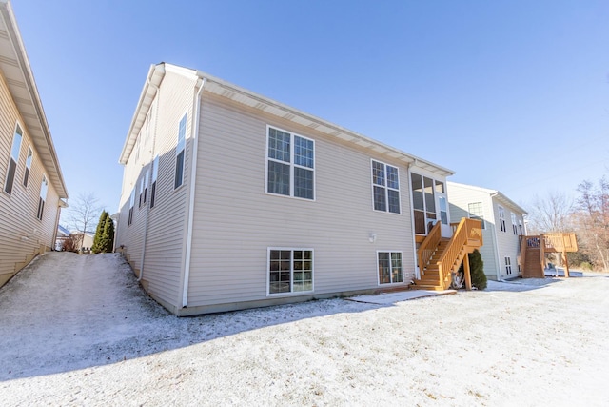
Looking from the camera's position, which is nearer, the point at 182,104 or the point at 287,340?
the point at 287,340

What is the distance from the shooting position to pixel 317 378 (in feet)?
10.7

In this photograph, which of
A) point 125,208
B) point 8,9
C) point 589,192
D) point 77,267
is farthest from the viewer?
point 589,192

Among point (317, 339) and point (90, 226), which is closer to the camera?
point (317, 339)

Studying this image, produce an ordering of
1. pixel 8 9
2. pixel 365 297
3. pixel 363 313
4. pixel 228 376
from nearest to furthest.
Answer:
pixel 228 376
pixel 8 9
pixel 363 313
pixel 365 297

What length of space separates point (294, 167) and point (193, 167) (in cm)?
297

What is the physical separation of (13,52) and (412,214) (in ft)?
41.2

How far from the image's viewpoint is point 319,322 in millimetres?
5723

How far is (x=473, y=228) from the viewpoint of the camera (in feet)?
39.4

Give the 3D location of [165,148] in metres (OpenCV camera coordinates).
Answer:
(-4.48, -1.77, 8.88)

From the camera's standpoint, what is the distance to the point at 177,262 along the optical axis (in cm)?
622

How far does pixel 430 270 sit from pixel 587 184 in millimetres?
31715

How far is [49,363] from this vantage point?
143 inches

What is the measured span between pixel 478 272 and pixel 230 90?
478 inches

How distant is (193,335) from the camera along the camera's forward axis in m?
4.75

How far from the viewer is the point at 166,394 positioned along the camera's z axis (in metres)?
2.86

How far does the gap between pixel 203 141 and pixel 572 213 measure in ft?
144

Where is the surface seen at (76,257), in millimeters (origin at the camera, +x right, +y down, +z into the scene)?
(-10076, 2398, 12219)

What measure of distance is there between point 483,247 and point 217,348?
63.5 ft

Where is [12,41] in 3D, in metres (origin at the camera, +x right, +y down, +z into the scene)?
(-5.38, -2.99, 5.10)

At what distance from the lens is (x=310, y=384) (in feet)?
10.3

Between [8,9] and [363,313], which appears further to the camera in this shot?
[363,313]

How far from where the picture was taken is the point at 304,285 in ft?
26.0
